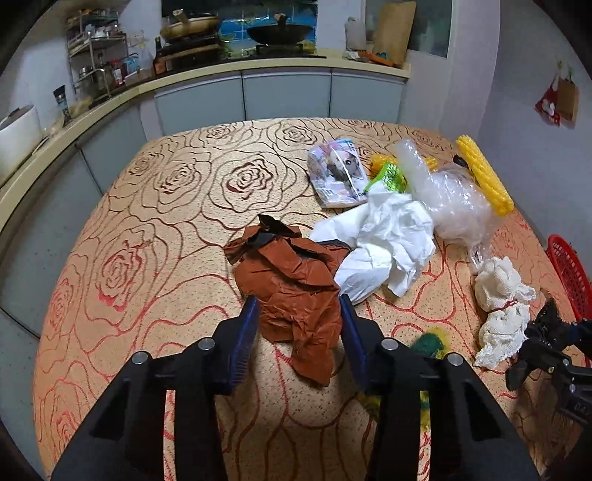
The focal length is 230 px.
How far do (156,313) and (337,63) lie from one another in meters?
1.02

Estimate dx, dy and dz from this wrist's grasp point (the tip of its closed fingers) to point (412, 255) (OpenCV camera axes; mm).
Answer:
(74, -29, 1)

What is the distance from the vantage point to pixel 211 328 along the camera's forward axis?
14.1cm

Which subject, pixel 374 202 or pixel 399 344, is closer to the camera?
pixel 399 344

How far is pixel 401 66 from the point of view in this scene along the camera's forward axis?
73.9 cm

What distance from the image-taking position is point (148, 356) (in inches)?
2.59

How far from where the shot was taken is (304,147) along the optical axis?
1.007 ft

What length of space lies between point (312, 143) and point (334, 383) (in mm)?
308

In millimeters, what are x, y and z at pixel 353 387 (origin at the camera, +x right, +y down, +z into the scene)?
(35, 86, 116)

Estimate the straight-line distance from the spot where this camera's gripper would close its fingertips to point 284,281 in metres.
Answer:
0.02

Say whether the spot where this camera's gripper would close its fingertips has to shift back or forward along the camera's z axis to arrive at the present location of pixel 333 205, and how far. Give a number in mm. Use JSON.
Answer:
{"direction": "forward", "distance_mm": 78}

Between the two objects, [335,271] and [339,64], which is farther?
[339,64]

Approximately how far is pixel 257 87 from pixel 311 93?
0.22 metres

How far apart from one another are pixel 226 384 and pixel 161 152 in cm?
39.0

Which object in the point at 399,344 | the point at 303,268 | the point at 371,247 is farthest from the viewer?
the point at 371,247

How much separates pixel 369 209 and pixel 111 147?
756mm

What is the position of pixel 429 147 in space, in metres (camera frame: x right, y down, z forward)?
(0.248, -0.182, 0.342)

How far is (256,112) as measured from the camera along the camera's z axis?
81.4cm

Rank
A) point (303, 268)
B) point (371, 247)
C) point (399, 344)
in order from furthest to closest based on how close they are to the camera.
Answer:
point (371, 247)
point (303, 268)
point (399, 344)

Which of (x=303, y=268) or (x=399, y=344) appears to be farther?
(x=303, y=268)

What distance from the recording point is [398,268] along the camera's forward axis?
132mm

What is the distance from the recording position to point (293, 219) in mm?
208

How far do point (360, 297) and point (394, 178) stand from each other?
5.23 inches

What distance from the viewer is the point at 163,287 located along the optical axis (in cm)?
15.9

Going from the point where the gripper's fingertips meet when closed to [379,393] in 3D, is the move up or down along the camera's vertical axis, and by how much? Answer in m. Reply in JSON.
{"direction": "down", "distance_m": 0.017}

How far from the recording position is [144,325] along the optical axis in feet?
0.45

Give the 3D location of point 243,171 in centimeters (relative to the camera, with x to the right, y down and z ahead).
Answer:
(-6.4, -9.0, 26.2)
